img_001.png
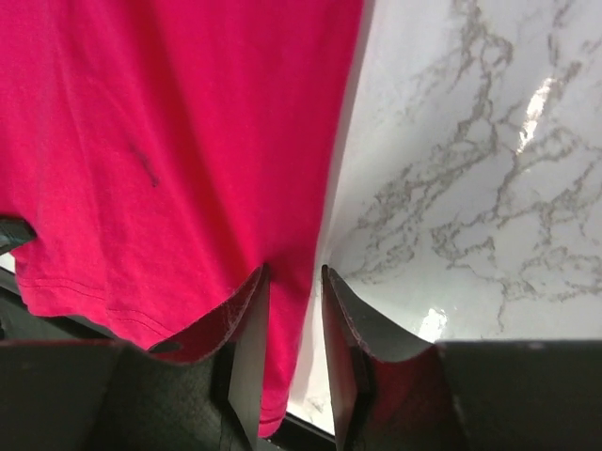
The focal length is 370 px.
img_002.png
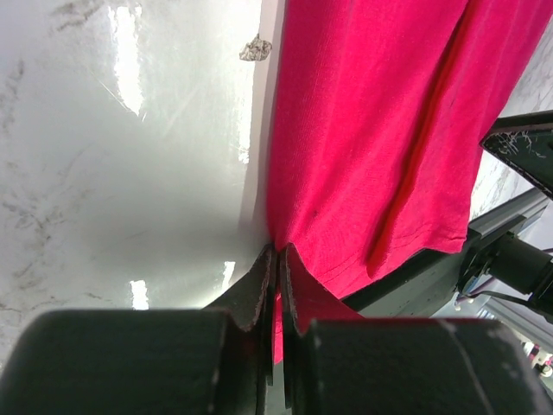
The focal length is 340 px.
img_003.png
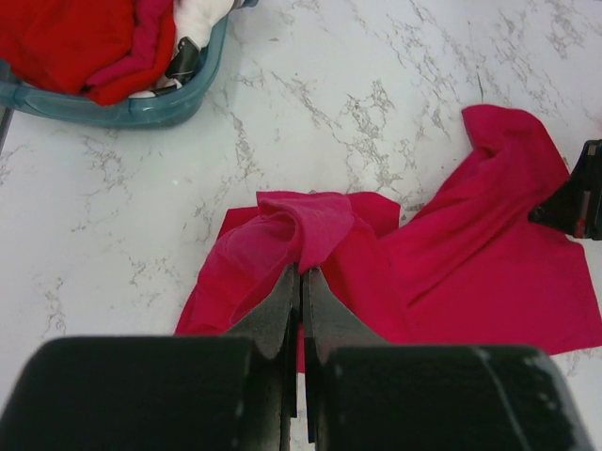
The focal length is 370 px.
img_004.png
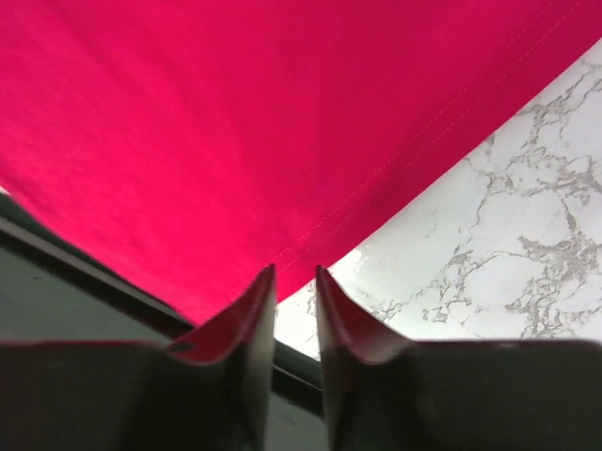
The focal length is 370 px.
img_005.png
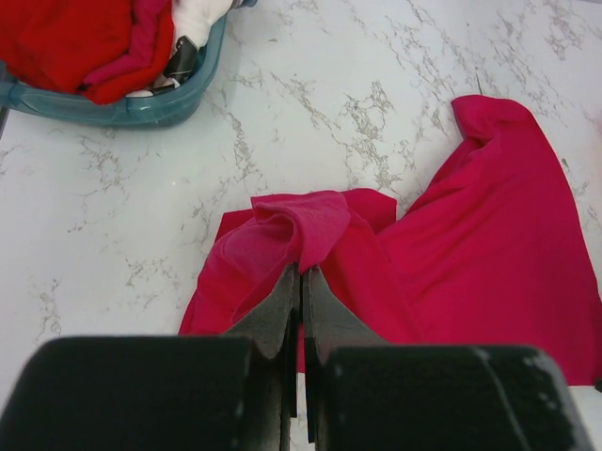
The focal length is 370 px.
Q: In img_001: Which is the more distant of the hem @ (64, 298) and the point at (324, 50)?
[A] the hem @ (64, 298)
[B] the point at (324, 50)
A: [A]
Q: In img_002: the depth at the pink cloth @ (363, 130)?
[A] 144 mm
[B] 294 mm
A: [A]
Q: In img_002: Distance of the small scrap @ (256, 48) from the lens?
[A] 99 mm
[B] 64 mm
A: [A]
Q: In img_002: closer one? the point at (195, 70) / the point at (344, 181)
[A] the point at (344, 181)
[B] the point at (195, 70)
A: [B]
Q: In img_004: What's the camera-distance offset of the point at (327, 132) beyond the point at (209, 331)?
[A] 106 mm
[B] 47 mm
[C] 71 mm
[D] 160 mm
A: [C]
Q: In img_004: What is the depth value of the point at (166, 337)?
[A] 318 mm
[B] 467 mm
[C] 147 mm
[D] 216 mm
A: [D]
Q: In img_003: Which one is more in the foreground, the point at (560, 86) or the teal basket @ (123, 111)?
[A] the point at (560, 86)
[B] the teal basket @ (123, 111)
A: [B]
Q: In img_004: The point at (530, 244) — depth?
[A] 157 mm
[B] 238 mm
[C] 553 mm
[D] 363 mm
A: [A]
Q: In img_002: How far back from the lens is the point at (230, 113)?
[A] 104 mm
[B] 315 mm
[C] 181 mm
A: [A]
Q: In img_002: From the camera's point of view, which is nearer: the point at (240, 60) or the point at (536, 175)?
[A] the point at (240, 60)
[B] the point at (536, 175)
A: [A]
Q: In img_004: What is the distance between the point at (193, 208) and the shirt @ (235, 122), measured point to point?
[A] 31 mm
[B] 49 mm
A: [B]
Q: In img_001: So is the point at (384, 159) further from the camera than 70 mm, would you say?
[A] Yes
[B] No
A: [A]
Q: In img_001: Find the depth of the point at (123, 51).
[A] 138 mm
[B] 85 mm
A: [A]
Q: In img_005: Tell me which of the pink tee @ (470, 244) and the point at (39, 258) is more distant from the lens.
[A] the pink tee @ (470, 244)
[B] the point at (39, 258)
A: [A]
